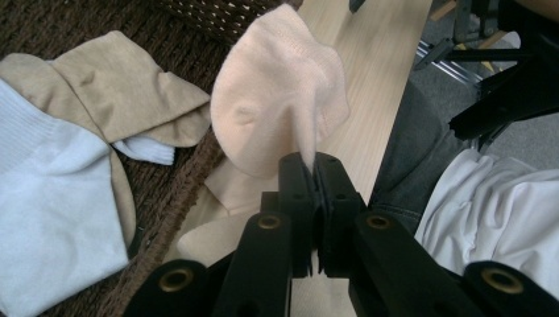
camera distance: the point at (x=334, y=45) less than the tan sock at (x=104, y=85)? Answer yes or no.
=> no
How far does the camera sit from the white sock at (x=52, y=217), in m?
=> 0.203 metres
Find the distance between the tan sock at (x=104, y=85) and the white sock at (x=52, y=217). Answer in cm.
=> 10.7 centimetres
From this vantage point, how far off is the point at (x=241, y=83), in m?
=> 0.121 metres
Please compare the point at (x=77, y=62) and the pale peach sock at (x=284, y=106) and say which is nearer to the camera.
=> the pale peach sock at (x=284, y=106)
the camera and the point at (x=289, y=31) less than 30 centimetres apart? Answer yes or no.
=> yes
